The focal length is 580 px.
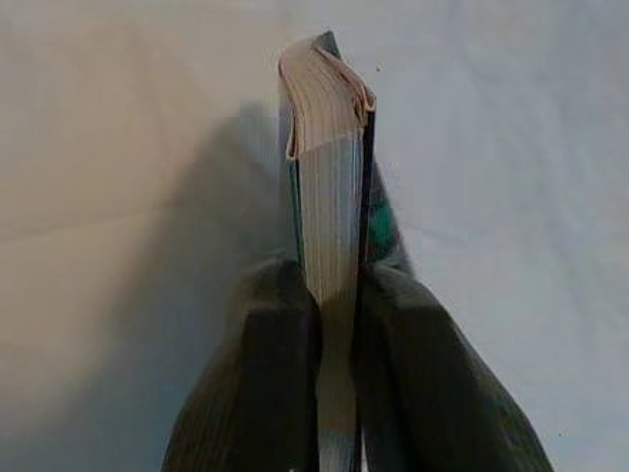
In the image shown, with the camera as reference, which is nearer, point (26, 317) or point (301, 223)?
point (301, 223)

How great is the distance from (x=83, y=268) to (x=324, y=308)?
0.389 feet

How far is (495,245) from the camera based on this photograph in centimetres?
30.9

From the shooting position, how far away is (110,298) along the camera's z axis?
185 millimetres

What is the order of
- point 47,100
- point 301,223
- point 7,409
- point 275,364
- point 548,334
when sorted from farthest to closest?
point 548,334 → point 47,100 → point 7,409 → point 301,223 → point 275,364

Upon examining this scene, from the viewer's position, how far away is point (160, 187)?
20.9cm

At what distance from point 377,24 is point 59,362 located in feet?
0.81

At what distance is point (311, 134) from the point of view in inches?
3.70

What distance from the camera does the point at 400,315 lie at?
77 mm

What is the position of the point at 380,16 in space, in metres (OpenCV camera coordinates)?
(0.037, -0.125, 0.328)

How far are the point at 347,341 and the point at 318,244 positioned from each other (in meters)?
0.02

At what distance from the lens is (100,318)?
0.594ft

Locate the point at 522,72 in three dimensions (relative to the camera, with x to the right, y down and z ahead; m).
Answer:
(0.139, -0.110, 0.392)

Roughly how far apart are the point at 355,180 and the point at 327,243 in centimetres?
1.1

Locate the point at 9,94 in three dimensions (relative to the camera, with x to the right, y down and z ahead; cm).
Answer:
(-10.4, -4.8, 19.2)

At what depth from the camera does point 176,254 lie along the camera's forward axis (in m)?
0.20

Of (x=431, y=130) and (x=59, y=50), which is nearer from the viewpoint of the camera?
(x=59, y=50)

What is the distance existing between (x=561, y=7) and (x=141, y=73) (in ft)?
1.23

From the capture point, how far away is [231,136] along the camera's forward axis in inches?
9.26

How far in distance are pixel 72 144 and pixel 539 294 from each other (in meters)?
0.24

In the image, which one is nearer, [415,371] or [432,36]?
[415,371]

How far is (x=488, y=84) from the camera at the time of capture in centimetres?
36.3

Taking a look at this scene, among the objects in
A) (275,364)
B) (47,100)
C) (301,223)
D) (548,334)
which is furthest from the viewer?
(548,334)
